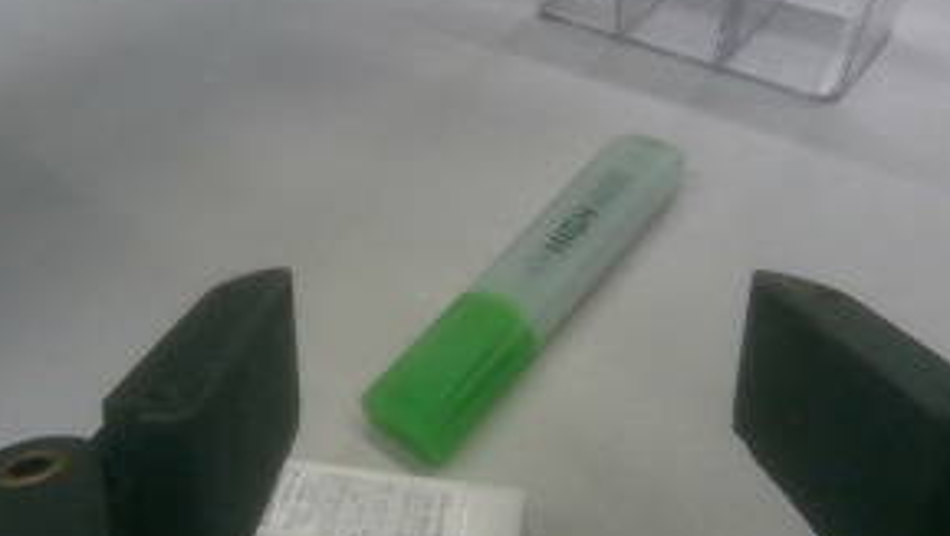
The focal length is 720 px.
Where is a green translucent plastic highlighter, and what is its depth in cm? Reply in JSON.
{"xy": [425, 402], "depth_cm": 16.4}
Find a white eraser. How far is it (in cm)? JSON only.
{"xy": [379, 534], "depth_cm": 13.4}
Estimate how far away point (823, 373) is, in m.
0.08
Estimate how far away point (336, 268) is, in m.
0.21
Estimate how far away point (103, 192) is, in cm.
25.0
